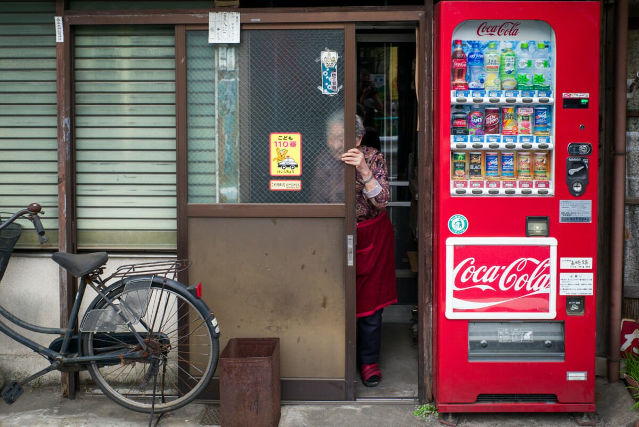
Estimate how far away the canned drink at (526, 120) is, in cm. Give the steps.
Edge pixels: (526, 107), (525, 134)
Actual size ≈ 18.7 cm
Size in pixels = sqrt((526 - 525)^2 + (134 - 107)^2) = 27 px
Focal length ≈ 540 px
Distance = focal length * actual size / size in pixels = 540 * 18.7 / 27 = 374.0 cm
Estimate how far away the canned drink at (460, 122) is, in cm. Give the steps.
Edge pixels: (458, 105), (459, 135)
Actual size ≈ 19.9 cm
Size in pixels = sqrt((459 - 458)^2 + (135 - 105)^2) = 30 px
Distance = focal length * actual size / size in pixels = 540 * 19.9 / 30 = 358.2 cm
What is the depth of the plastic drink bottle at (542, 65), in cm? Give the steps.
Edge pixels: (540, 42), (541, 90)
Actual size ≈ 32.4 cm
Size in pixels = sqrt((541 - 540)^2 + (90 - 42)^2) = 48 px
Distance = focal length * actual size / size in pixels = 540 * 32.4 / 48 = 364.5 cm
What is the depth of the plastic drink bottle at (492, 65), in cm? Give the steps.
Edge pixels: (491, 41), (492, 90)
Actual size ≈ 32.9 cm
Size in pixels = sqrt((492 - 491)^2 + (90 - 41)^2) = 49 px
Distance = focal length * actual size / size in pixels = 540 * 32.9 / 49 = 362.6 cm
